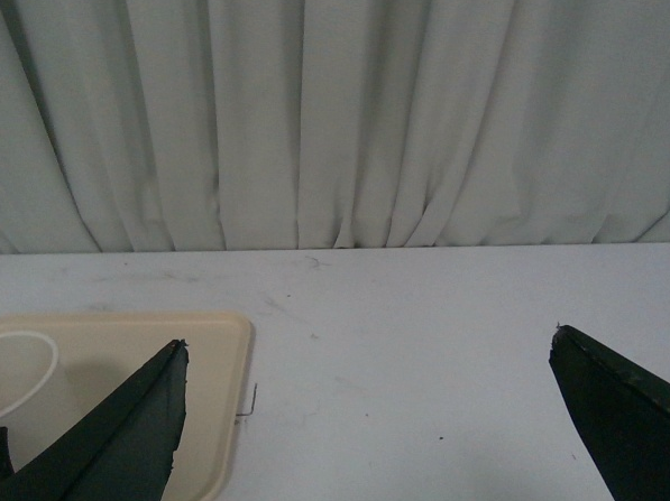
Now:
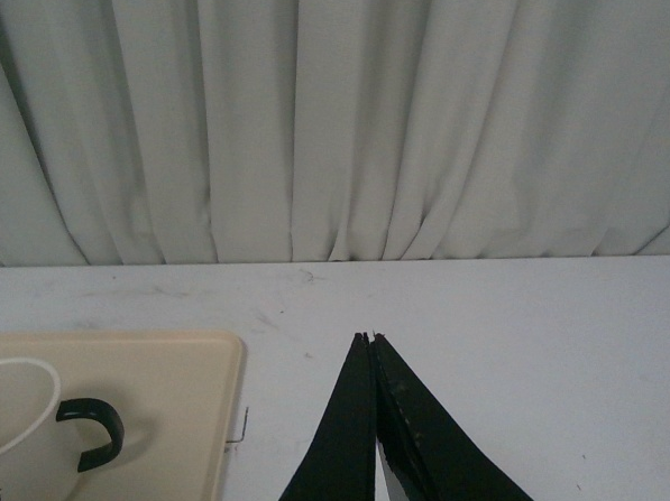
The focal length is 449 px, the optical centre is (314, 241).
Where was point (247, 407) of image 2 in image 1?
[256, 383]
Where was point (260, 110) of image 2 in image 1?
[268, 100]
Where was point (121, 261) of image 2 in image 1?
[132, 248]
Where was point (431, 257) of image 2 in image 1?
[434, 244]
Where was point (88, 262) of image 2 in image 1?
[100, 250]
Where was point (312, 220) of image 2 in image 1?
[318, 207]
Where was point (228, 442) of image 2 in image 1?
[238, 415]
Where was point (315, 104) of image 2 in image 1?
[321, 94]
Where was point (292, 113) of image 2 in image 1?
[298, 103]
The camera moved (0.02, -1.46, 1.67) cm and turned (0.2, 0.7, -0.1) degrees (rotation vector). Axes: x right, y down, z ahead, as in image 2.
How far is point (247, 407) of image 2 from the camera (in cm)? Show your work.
In image 1: (256, 383)
Lens distortion: small
Without the rotation = (256, 383) rotated by (-0.2, -0.7, 0.1) degrees = (250, 385)
Shift in y = 385 - 407 = -22 px
Pixels from centre = 385 - 241 = 144 px
Depth = (focal length * move down - pixels from centre * move ahead) / shift = (449 * (-1.46) - 144 * 1.67) / (-22) = (-655.54 - 240.48) / (-22) = -896.02 / (-22) = 40.7 cm
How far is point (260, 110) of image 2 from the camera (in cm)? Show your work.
In image 1: (268, 100)
Lens distortion: small
Without the rotation = (268, 100) rotated by (-0.2, -0.7, 0.1) degrees = (263, 101)
Shift in y = 101 - 110 = -9 px, too small to triangulate
Estimated depth: about 48.3 cm
